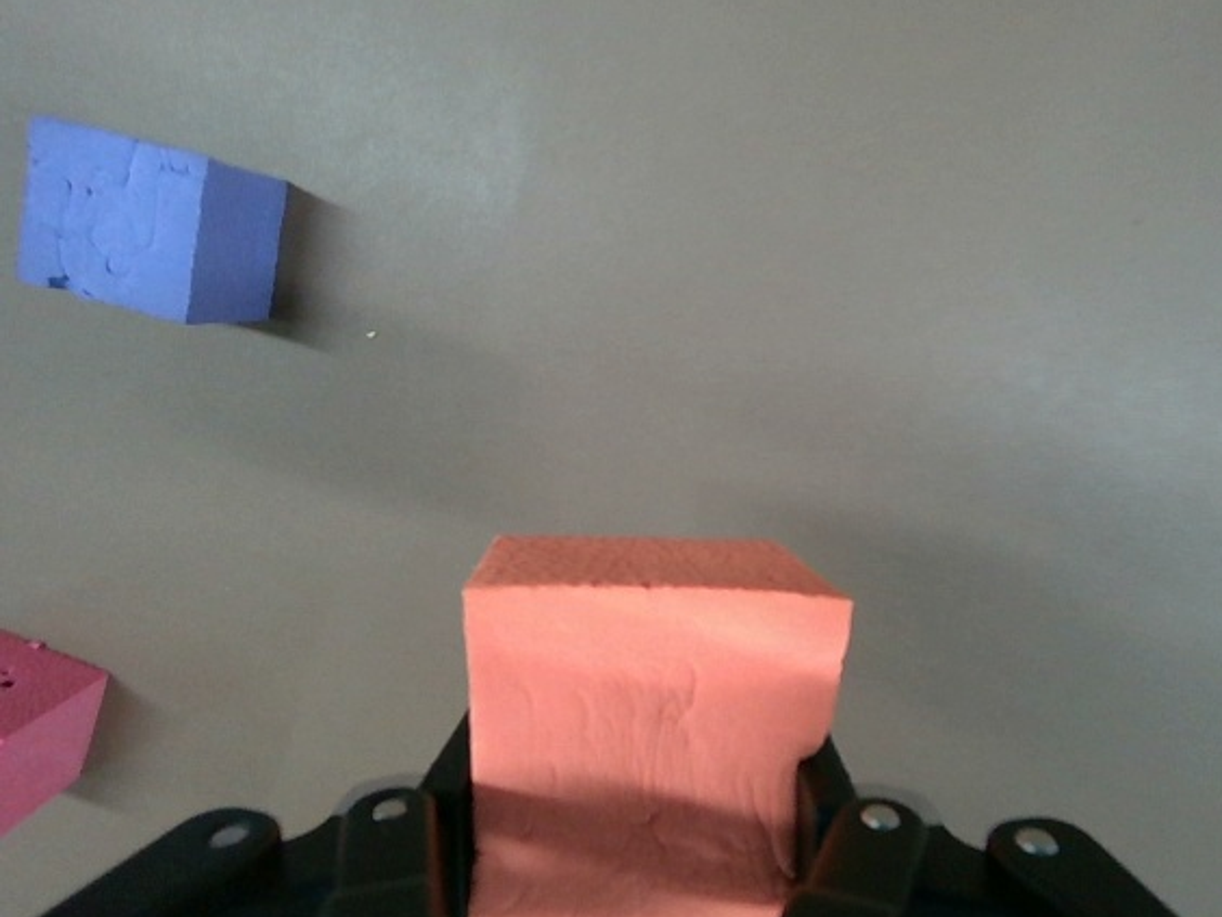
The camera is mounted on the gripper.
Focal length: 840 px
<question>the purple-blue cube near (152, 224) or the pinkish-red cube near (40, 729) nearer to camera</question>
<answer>purple-blue cube</answer>
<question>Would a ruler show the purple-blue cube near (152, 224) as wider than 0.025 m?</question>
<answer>yes</answer>
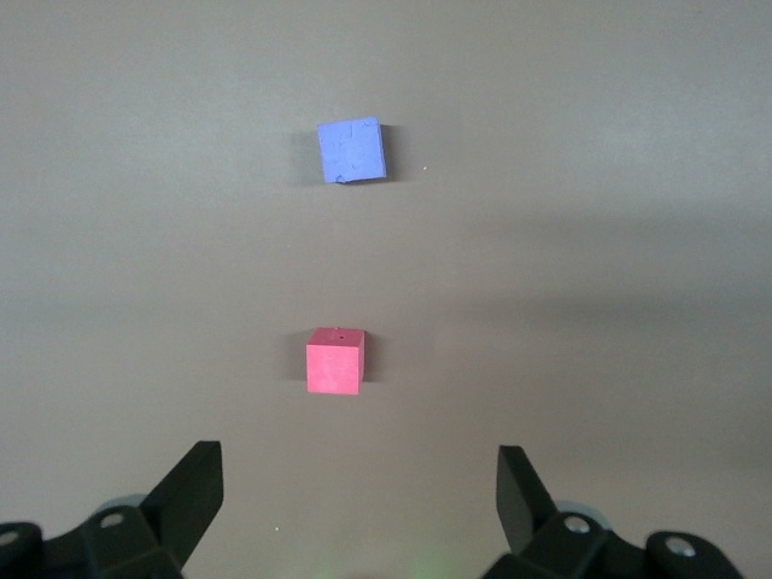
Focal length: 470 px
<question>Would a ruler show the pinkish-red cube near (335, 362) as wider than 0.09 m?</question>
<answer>no</answer>
